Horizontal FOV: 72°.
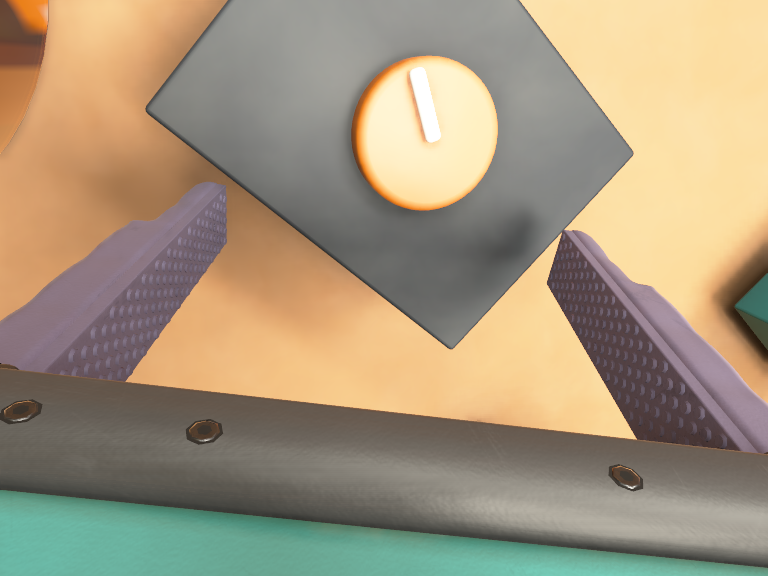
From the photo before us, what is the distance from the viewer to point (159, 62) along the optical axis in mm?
252

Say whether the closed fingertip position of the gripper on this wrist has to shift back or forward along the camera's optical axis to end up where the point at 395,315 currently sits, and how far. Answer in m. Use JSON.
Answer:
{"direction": "forward", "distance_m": 0.128}

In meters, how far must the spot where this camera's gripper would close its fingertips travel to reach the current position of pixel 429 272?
0.030

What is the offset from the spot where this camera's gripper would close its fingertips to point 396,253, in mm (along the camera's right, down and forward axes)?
(2, 6, 14)

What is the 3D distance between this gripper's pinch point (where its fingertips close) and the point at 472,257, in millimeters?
43

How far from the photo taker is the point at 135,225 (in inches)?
6.06

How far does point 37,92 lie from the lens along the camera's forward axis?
9.62 inches

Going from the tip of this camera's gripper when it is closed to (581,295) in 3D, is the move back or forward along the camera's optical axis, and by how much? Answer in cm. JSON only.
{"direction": "back", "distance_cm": 2.7}

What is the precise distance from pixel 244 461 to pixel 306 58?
15.6 centimetres

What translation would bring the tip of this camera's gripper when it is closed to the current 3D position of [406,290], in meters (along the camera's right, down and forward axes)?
(0.006, 0.021, 0.021)

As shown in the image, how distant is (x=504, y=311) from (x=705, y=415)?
0.800 feet

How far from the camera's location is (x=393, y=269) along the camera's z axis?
223mm

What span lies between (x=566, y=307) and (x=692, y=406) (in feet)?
0.255

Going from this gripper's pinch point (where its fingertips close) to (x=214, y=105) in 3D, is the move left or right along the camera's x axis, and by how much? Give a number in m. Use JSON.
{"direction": "left", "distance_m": 0.062}

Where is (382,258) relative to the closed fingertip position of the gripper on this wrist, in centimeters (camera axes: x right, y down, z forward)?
(-0.4, 0.8, 1.3)

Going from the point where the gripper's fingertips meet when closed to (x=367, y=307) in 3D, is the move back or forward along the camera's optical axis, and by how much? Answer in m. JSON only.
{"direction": "forward", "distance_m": 0.121}

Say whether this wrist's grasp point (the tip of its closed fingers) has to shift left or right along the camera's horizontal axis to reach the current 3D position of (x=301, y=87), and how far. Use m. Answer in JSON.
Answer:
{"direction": "left", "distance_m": 0.033}

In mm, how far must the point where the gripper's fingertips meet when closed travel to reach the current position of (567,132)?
86

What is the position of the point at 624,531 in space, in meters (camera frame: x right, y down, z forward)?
(0.030, 0.030, 0.066)

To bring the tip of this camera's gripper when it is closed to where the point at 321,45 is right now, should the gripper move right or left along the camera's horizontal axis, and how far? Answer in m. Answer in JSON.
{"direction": "left", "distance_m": 0.025}
